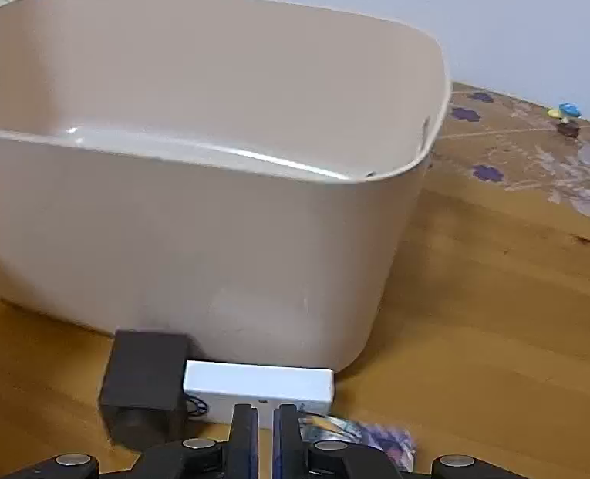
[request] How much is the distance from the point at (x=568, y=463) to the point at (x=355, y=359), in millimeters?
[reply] 117 mm
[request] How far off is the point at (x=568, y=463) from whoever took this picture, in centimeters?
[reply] 23.5 cm
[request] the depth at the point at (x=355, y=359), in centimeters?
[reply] 27.7 cm
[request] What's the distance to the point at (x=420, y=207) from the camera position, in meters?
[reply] 0.384 m
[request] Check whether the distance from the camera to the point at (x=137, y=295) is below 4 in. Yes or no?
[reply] no
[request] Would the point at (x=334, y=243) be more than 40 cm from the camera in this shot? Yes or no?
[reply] no
